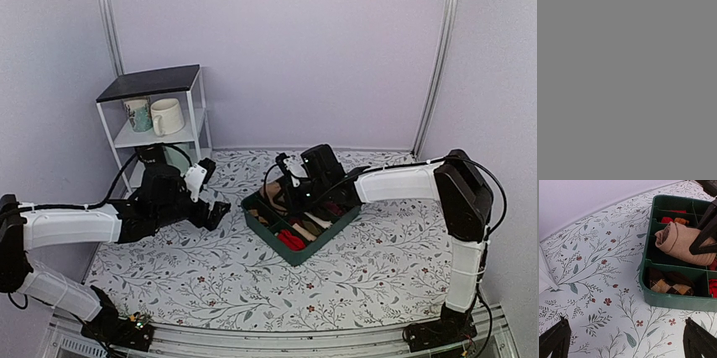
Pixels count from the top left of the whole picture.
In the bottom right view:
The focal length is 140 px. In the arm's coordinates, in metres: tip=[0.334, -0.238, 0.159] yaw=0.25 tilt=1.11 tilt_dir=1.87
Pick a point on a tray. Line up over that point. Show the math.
Tray: at (678, 303)
Spot straight below the gripper: (634, 341)
Offset right in the image: about 0.077 m
Offset up in the image: about 0.054 m
Image right, in the arm's axes = (cos(yaw), sin(yaw)) = (cos(0.25), sin(0.25)) = (0.969, 0.247)
Image up, in the arm's axes = (-sin(yaw), cos(yaw)) = (-0.247, 0.969)
Move = offset right * image right + offset up * image up = 0.077 * (0.969, 0.247) + 0.054 * (-0.247, 0.969) = (0.061, 0.071) m
Target = tip + move = (0.334, -0.238) + (0.061, 0.071) = (0.395, -0.167) m
Distance to move = sqrt(0.061^2 + 0.071^2) = 0.094 m
Lined up before the move (within 0.02 m)? 0.094 >= 0.02, so no
